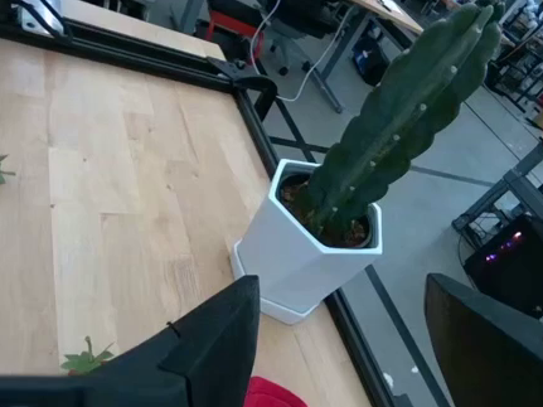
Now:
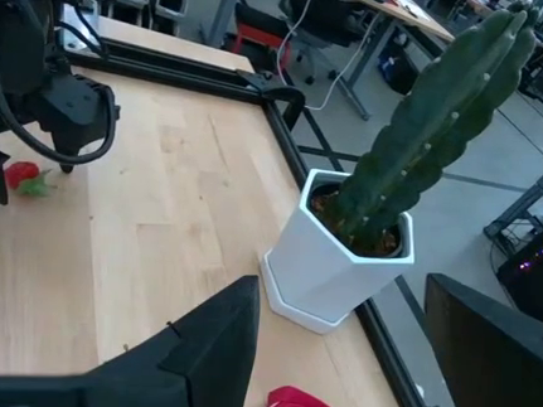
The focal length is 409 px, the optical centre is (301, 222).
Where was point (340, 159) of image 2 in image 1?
[313, 151]
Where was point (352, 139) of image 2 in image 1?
[325, 131]
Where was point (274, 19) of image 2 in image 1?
[247, 7]
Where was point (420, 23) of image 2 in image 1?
[393, 17]
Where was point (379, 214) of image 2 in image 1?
[348, 205]
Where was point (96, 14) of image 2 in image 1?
out of view
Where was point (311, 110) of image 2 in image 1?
[284, 101]
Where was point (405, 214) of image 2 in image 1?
[373, 205]
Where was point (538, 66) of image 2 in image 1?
[506, 64]
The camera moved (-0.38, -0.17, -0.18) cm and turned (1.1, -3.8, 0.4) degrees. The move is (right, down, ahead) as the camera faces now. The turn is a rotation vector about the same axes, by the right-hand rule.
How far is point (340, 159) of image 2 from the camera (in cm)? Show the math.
Match in image 1: (313, 151)
Lens distortion: small
Corrected for the turn = (313, 151) rotated by (-1.1, 3.8, -0.4) degrees = (340, 159)
Parallax in x = 340 - 340 = 0 px, too small to triangulate
Depth by eye ≈ 267.8 cm
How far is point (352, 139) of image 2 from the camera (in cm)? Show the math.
Match in image 1: (325, 131)
Lens distortion: small
Corrected for the turn = (325, 131) rotated by (-1.1, 3.8, -0.4) degrees = (352, 138)
Parallax in y = 138 - 139 = -1 px, too small to triangulate
Depth by eye ≈ 292.0 cm
